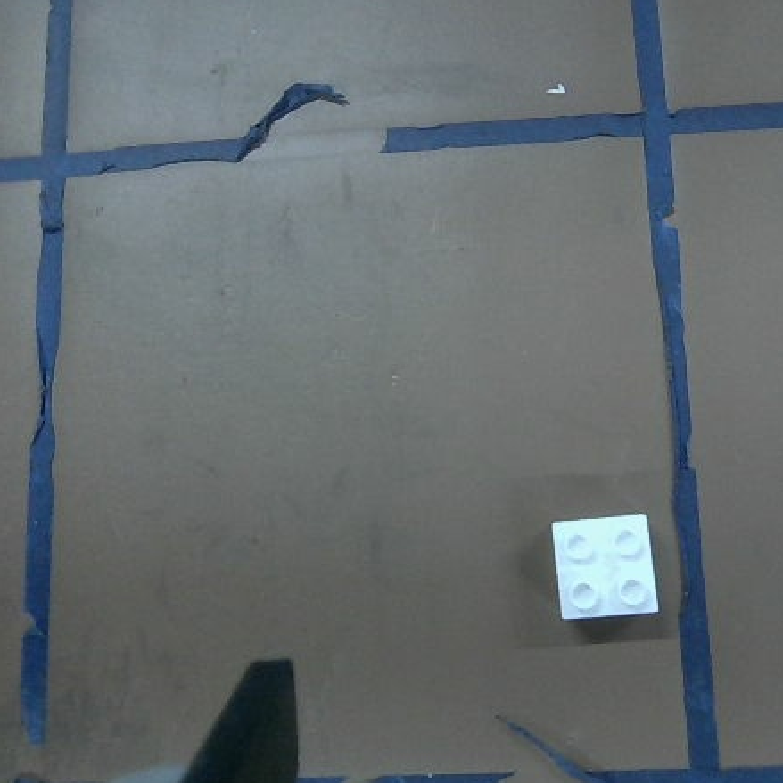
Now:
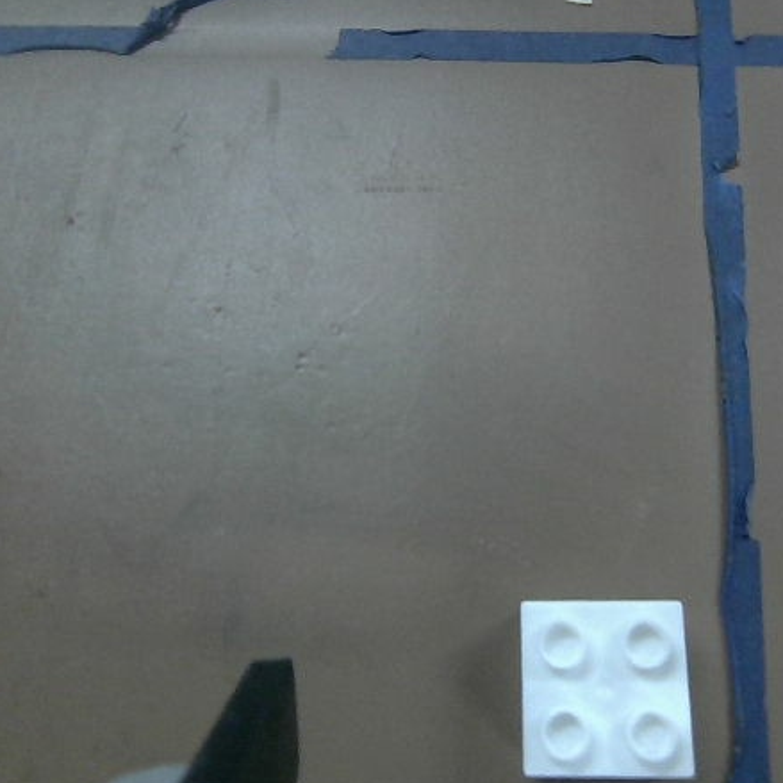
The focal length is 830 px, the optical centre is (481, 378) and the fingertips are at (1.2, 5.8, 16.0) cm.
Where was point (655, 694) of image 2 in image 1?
[633, 569]
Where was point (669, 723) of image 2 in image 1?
[642, 584]
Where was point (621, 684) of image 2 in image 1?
[613, 564]
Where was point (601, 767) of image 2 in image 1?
[605, 611]
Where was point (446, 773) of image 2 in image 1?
[515, 621]
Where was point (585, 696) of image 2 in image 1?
[593, 573]
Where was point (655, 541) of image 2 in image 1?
[630, 475]
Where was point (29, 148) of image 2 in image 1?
[182, 241]
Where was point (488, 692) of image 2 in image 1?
[535, 573]
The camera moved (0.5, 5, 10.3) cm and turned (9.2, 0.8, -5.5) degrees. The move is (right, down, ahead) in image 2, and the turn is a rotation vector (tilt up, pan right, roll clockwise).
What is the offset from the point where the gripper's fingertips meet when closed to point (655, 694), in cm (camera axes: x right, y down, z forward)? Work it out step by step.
Same point in image 1: (633, 569)
Lens distortion: small
With the camera's turn undone = (633, 569) rotated by (-9.2, -0.8, 5.5) degrees = (602, 729)
Disparity in x = 602 - 655 = -53 px
Pixels from centre = 602 - 481 = 121 px
Depth = (focal length · move right - pixels from centre · move ahead) / disparity = (830 · 0.5 - 121 · 10.3) / (-53) = (415 - 1246.3) / (-53) = -831.3 / (-53) = 15.7 cm
Right of the camera = (x - centre x) · depth / focal length = (655 - 481) · 15.7 / 830 = 3.3 cm
Down from the camera = (y - centre y) · depth / focal length = (694 - 378) · 15.7 / 830 = 6.0 cm
From the fingertips = (right, down, depth) - fingertips = (3.3, 6.0, 15.7) - (1.2, 5.8, 16.0) = (2.1, 0.2, -0.3) cm
Between the fingers? maybe
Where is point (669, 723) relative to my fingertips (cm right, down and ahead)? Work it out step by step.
Same point in image 1: (642, 584)
Lens distortion: small
With the camera's turn undone = (642, 584) rotated by (-9.2, -0.8, 5.5) degrees = (611, 747)
Disparity in x = 611 - 669 = -58 px
Pixels from centre = 611 - 481 = 130 px
Depth = (focal length · move right - pixels from centre · move ahead) / disparity = (830 · 0.5 - 130 · 10.3) / (-58) = (415 - 1339) / (-58) = -924 / (-58) = 15.9 cm
Right of the camera = (x - centre x) · depth / focal length = (669 - 481) · 15.9 / 830 = 3.6 cm
Down from the camera = (y - centre y) · depth / focal length = (723 - 378) · 15.9 / 830 = 6.6 cm
From the fingertips = (right, down, depth) - fingertips = (3.6, 6.6, 15.9) - (1.2, 5.8, 16.0) = (2.4, 0.8, -0.1) cm
Between the fingers? maybe
